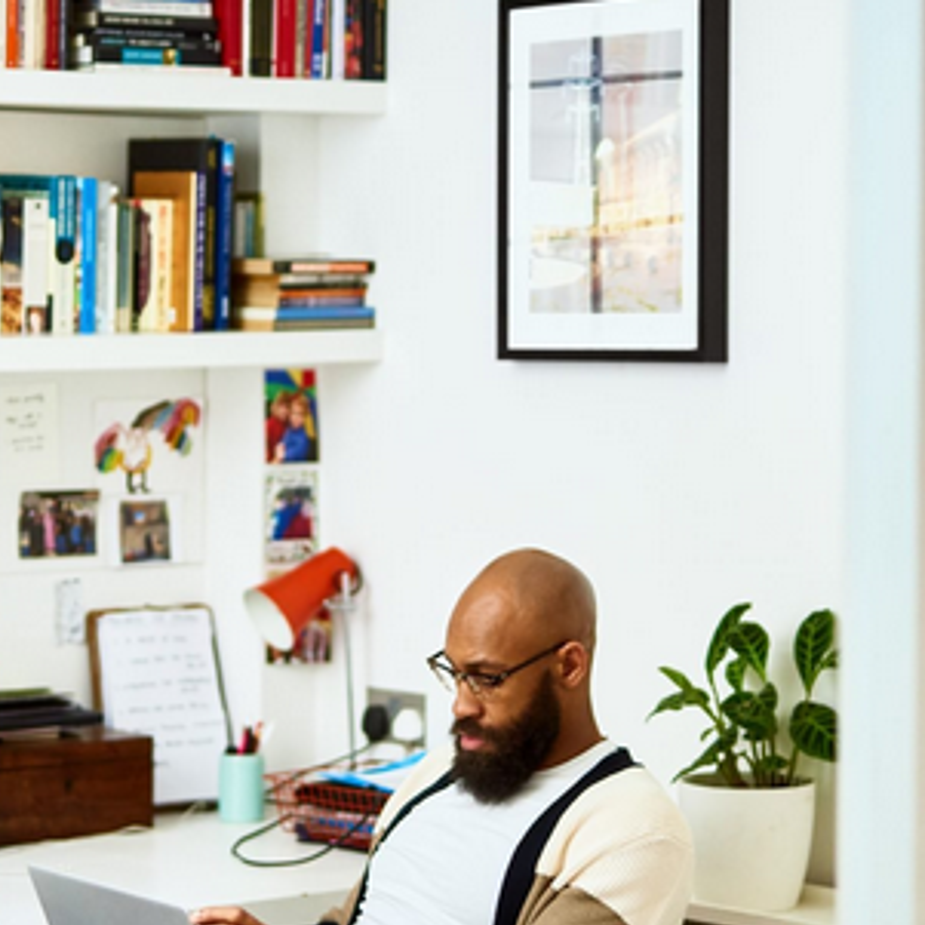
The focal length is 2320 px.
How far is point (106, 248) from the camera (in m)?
3.893
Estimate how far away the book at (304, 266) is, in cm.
405.3
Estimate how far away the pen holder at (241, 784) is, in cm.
403.1
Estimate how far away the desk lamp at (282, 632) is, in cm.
401.2
